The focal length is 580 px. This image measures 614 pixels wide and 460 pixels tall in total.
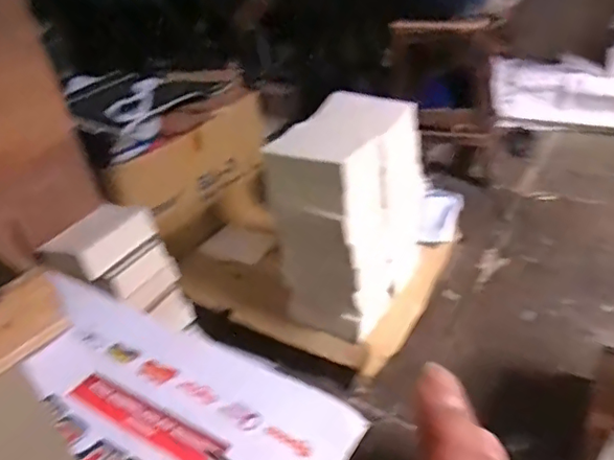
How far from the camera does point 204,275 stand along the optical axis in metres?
1.980

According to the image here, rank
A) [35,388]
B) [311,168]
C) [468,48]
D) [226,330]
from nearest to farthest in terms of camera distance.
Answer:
[35,388] → [311,168] → [226,330] → [468,48]

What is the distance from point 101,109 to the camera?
166.2 cm

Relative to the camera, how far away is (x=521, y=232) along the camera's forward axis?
80.81 inches

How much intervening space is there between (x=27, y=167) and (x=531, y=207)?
1.667 metres

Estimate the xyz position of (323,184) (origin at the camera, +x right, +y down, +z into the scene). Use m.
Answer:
(0.036, -0.097, 1.247)

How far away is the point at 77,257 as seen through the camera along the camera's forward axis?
1.332 m

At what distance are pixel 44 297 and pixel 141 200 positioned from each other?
3.841 feet

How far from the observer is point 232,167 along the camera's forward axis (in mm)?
2070

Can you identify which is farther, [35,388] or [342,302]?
[342,302]

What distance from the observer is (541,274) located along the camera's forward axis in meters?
1.869

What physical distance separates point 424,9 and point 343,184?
1.406m

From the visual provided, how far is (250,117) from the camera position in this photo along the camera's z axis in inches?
78.97

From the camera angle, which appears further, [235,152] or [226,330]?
[235,152]

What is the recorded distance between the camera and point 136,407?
1.775 ft

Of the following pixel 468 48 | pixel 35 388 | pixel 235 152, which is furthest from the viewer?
pixel 468 48

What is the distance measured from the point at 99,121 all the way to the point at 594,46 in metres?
2.047

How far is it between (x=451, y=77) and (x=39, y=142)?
1.680m

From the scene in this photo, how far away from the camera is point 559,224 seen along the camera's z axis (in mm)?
2029

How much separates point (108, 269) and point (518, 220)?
1.433 m

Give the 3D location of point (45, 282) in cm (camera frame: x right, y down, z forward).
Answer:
(-26.8, 5.4, 59.9)

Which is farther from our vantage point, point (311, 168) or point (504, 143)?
point (504, 143)

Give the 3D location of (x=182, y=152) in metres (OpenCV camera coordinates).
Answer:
(-0.379, -0.237, 1.779)
